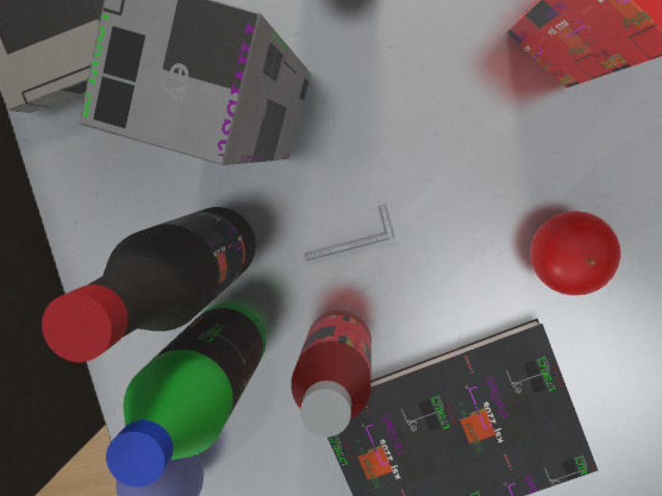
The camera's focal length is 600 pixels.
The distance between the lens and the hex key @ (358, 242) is 18.5 inches.
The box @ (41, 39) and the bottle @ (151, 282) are 9.6 inches apart.
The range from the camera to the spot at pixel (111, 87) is 10.5 inches.
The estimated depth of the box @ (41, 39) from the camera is 17.3 inches.
